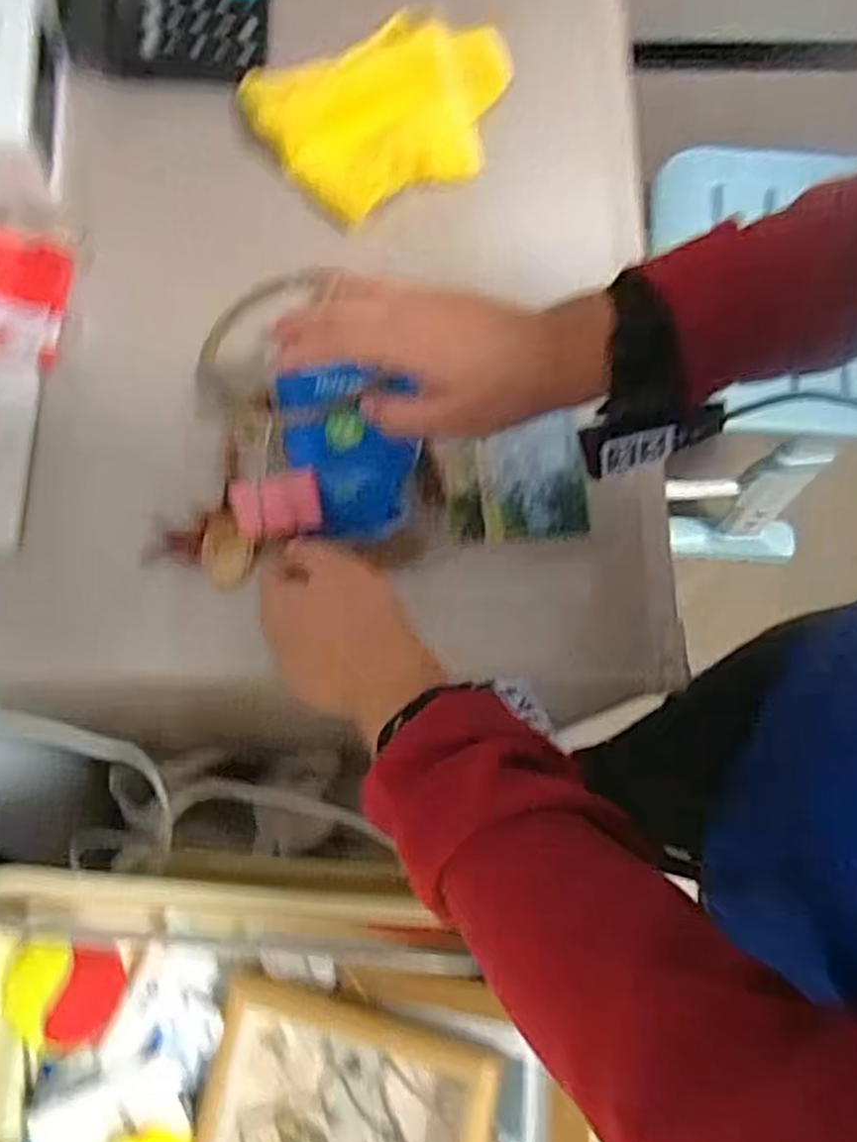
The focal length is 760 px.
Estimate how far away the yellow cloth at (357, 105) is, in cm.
52.4
